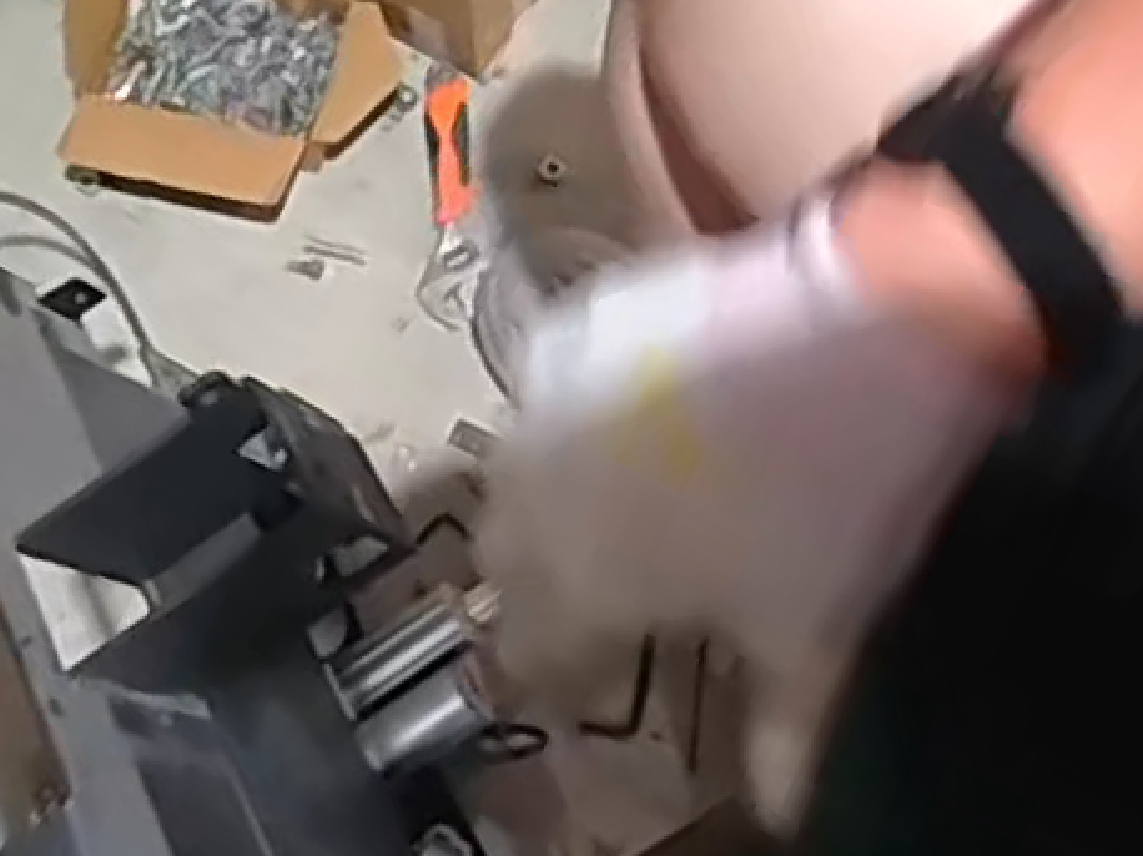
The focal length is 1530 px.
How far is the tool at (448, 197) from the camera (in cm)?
101.9
